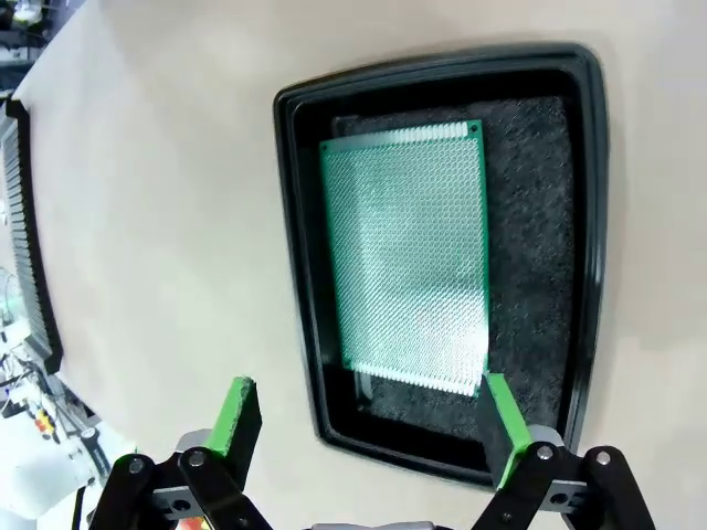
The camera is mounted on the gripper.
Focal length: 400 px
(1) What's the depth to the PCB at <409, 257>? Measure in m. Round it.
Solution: 0.18
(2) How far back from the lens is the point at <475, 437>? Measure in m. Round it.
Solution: 0.18
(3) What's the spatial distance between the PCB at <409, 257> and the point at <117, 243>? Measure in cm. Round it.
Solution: 30
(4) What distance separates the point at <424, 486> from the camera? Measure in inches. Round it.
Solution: 8
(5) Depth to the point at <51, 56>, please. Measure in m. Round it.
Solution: 0.38
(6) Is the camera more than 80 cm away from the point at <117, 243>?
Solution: No
